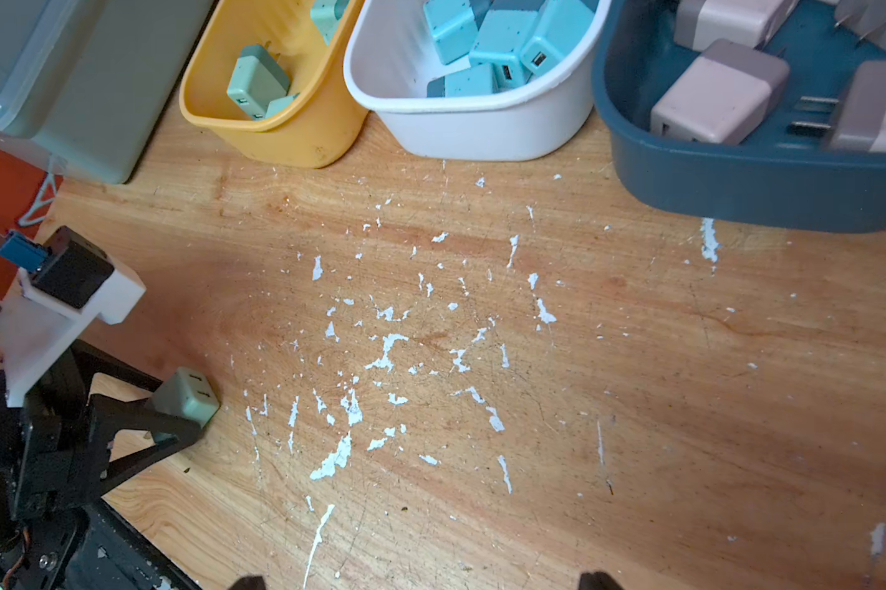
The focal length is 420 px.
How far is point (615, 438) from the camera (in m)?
0.212
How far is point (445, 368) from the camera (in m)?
0.261
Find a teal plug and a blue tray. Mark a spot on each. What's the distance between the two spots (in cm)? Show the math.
Teal plug: at (257, 80), depth ≈ 36.7 cm
Blue tray: at (764, 182), depth ≈ 17.0 cm
Gap in the image plane ≈ 32.5 cm
Depth gap = 36.7 - 17.0 = 19.7 cm
Distance = sqrt(gap in the image plane^2 + depth gap^2) = sqrt(32.5^2 + 19.7^2) = 38.0 cm
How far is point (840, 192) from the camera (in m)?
0.164
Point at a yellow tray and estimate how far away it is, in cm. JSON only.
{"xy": [311, 132], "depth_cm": 31.1}
